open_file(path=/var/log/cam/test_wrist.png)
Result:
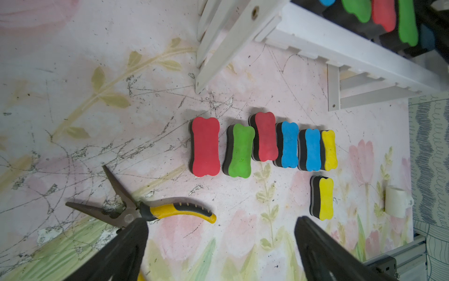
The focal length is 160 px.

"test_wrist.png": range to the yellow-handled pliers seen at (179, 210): 19.2 cm
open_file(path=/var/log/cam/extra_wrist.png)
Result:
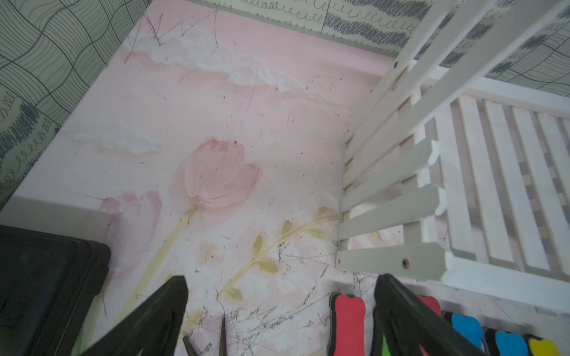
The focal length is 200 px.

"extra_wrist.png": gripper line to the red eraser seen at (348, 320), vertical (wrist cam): Down by 15.9 cm
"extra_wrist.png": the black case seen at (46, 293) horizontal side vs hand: Left
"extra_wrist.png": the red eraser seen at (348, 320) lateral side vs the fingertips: Right
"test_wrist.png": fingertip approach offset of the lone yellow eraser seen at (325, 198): 14.9 cm
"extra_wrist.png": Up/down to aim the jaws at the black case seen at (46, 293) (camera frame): Down
